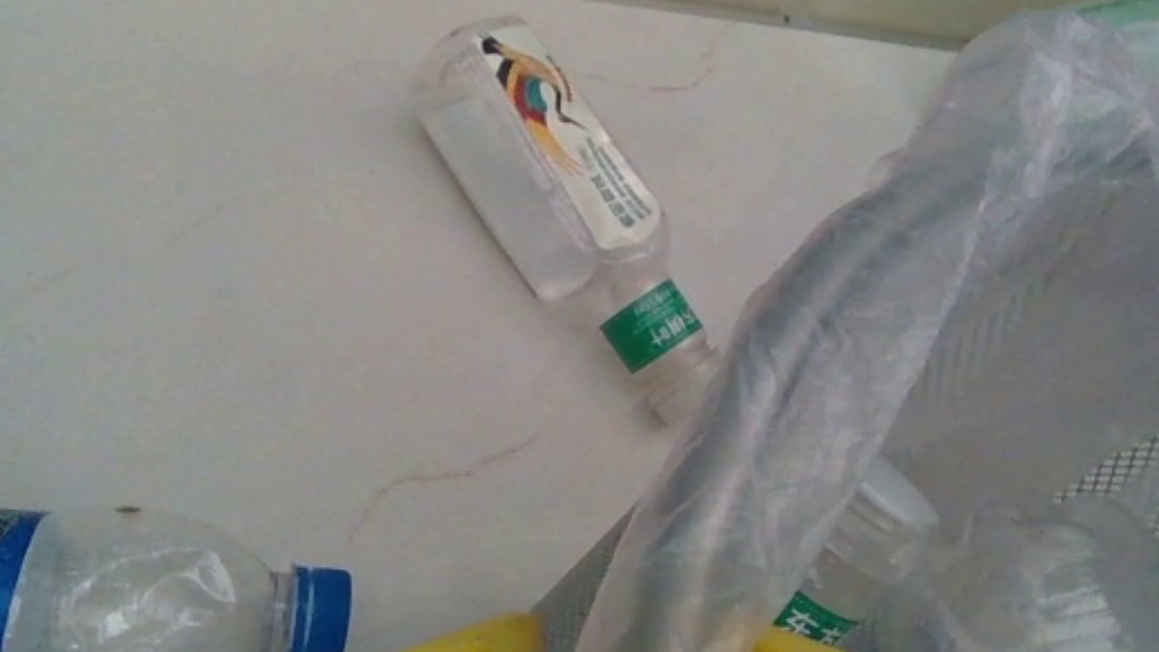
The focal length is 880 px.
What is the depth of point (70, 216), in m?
0.354
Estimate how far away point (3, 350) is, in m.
0.322
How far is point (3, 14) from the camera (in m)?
0.383
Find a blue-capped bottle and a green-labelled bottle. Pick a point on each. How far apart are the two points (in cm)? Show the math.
Blue-capped bottle: pixel (96, 613), depth: about 25.8 cm
Green-labelled bottle: pixel (552, 165), depth: about 38.8 cm
Difference across the image: about 20.3 cm
Depth difference = 38.8 - 25.8 = 13.0 cm
Straight-line distance = sqrt(difference across the image^2 + depth difference^2) = sqrt(20.3^2 + 13.0^2) = 24.1 cm
